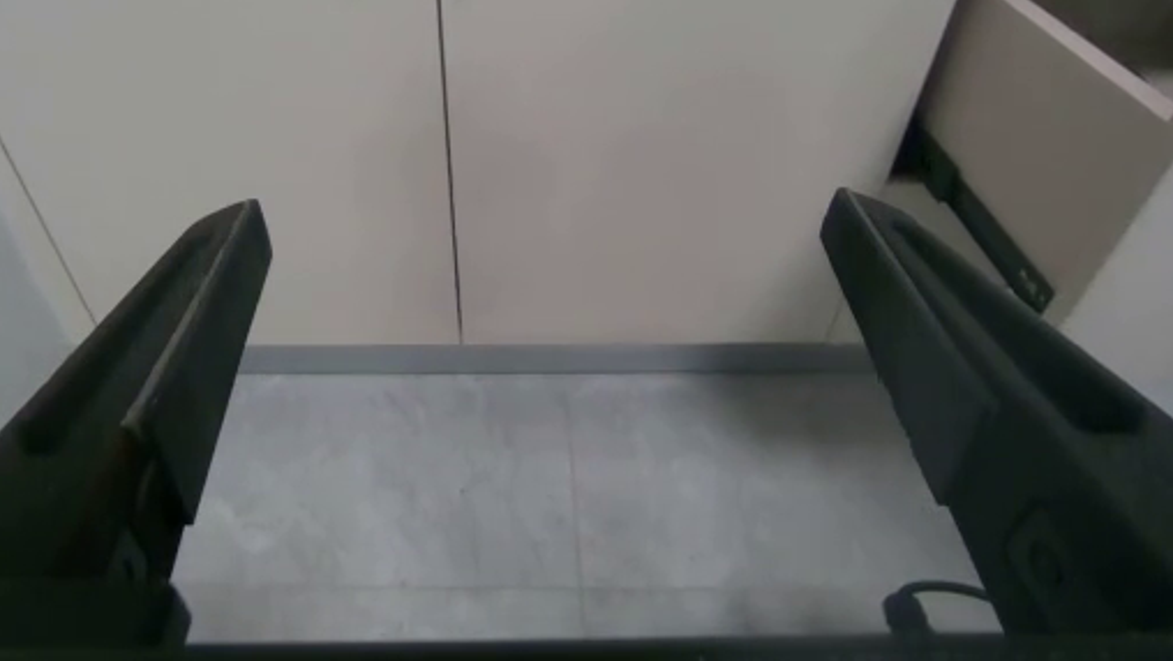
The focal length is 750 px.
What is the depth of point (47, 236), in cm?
73.4
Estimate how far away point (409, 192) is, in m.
0.72
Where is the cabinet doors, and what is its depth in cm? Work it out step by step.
Position in the image: (456, 33)
Edge pixels: (446, 85), (917, 85)
Size in pixels = 917 − 446 = 471 px
Real size ≈ 41.0 cm
Distance from the camera = focal length × real size ÷ size in pixels = 750 × 41.0 ÷ 471 = 65.3 cm
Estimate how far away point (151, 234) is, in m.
0.74
